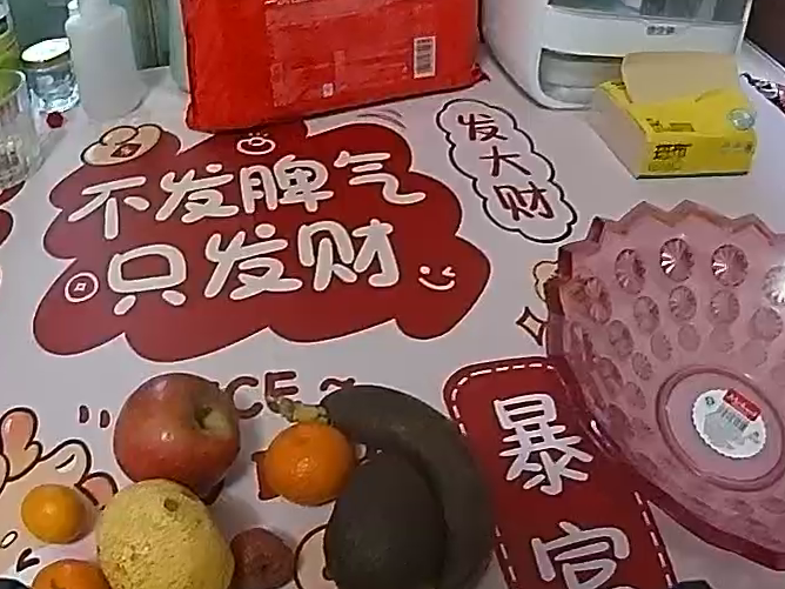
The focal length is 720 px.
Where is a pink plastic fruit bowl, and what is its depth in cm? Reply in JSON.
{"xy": [770, 405], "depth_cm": 41.5}
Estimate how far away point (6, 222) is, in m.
0.54
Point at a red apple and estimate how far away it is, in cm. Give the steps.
Pixel: (176, 426)
Edge pixels: (116, 418), (238, 441)
Span in the image = sqrt((238 - 116)^2 + (441 - 418)^2) = 124 px
Real span: about 6.3 cm
Depth = focal length * real span / span in the image = 720 * 6.3 / 124 = 36.6 cm
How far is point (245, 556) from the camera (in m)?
0.33
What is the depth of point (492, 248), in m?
0.51
